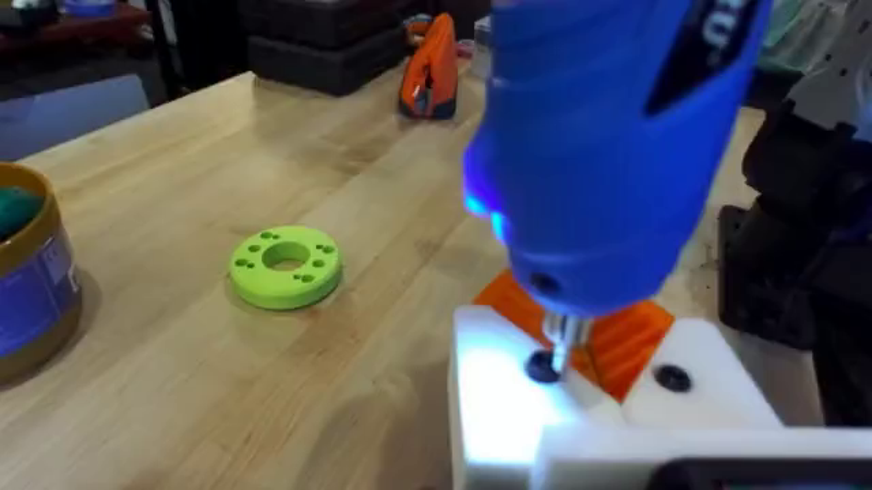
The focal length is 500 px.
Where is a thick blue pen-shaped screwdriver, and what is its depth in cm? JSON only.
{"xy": [615, 136], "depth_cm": 9.8}
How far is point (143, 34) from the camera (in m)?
1.92
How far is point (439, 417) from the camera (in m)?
0.32
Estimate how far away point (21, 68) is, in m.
1.61
